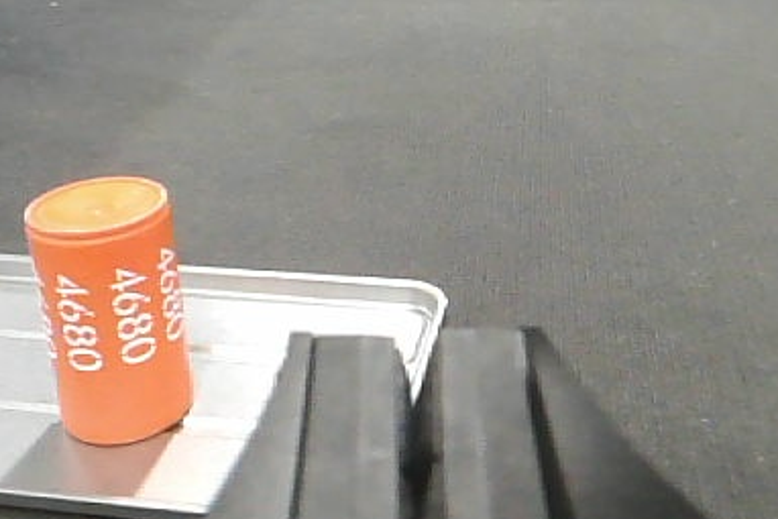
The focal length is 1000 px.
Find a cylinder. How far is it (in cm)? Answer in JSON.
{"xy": [110, 310], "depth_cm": 32.3}
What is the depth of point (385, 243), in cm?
47.3
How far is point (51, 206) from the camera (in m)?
0.336
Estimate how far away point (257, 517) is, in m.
0.083
